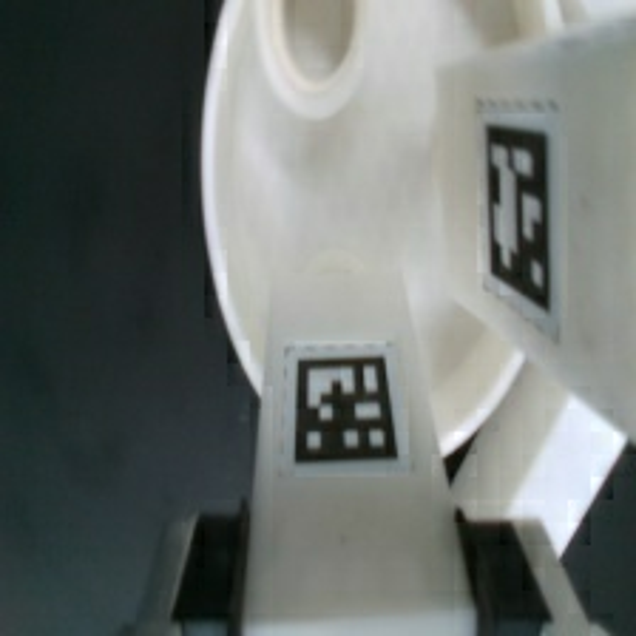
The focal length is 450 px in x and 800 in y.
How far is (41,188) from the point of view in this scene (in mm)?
155

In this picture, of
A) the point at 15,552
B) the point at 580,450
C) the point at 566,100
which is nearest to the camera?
the point at 566,100

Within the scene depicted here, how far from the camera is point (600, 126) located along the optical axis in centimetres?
8.4

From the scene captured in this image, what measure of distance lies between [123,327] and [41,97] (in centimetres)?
5.0

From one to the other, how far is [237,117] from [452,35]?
73 mm

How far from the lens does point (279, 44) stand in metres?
0.15

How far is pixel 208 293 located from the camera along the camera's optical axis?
16.0cm

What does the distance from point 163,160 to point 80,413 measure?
0.210 ft

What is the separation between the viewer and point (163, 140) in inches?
5.97

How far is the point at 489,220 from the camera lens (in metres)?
0.12

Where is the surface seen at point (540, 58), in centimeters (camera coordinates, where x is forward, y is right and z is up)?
(9.9, 4.8, 3.2)

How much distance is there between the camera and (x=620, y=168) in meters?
0.08

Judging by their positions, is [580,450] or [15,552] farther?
[15,552]

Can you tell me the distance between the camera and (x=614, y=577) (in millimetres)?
178

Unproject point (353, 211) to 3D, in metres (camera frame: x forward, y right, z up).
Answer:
(0.155, 0.011, 0.020)

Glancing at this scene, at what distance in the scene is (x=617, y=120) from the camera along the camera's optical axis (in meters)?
0.08

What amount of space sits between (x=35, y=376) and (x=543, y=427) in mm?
178

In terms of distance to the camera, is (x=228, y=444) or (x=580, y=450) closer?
(x=580, y=450)

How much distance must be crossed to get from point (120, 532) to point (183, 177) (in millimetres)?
84

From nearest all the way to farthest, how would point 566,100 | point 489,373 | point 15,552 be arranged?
1. point 566,100
2. point 489,373
3. point 15,552

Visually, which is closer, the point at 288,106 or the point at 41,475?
the point at 288,106

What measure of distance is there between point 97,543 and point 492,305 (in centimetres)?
15.5

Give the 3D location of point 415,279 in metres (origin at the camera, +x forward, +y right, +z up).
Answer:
(0.159, 0.033, 0.007)
